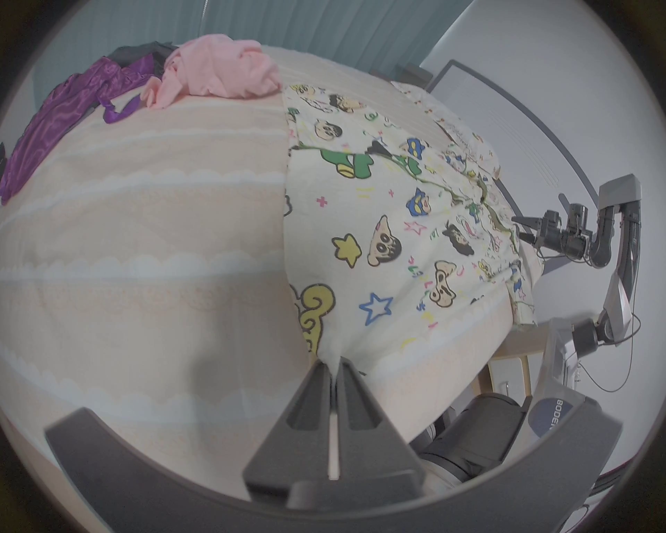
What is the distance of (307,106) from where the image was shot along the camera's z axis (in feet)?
0.66

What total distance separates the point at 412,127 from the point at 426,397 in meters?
0.58

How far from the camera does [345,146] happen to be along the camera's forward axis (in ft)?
0.64

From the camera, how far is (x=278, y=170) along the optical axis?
0.14m

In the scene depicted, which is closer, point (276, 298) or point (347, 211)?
point (276, 298)

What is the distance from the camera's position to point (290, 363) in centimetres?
8.7

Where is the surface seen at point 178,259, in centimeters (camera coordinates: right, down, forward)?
(-8.9, -0.4, 8.5)

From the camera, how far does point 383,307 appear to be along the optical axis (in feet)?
0.39

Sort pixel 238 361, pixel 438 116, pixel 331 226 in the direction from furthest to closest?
pixel 438 116 > pixel 331 226 > pixel 238 361

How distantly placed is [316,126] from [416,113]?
27.28 inches

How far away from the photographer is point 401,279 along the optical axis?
13.6 cm

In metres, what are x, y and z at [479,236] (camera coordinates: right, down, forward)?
(0.246, -0.050, 0.245)

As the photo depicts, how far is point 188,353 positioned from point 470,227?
36.2 cm

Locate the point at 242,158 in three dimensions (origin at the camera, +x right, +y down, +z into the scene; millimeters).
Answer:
(-78, -94, 133)

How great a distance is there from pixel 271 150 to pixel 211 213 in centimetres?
9.0

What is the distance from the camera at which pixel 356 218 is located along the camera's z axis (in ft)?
0.44

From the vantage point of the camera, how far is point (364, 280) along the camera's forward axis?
11.8 centimetres

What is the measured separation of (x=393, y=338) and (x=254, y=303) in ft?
0.30

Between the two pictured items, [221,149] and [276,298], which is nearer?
[276,298]

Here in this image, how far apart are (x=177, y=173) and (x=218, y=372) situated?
0.15 metres

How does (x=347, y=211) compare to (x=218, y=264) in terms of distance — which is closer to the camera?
(x=218, y=264)

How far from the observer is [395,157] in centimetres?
22.4

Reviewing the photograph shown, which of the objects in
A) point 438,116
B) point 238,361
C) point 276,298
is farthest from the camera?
point 438,116
